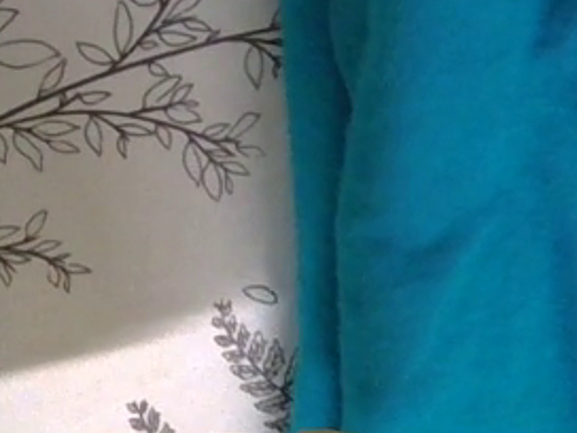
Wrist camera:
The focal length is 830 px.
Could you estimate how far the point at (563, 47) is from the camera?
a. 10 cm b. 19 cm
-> a
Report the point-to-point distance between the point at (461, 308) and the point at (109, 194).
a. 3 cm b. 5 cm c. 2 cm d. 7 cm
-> b
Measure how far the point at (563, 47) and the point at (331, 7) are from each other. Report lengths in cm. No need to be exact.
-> 3 cm
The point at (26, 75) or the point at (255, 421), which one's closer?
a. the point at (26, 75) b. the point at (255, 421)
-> a
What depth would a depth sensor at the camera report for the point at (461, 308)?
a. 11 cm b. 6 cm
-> a
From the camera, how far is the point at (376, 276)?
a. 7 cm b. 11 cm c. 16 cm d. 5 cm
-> b
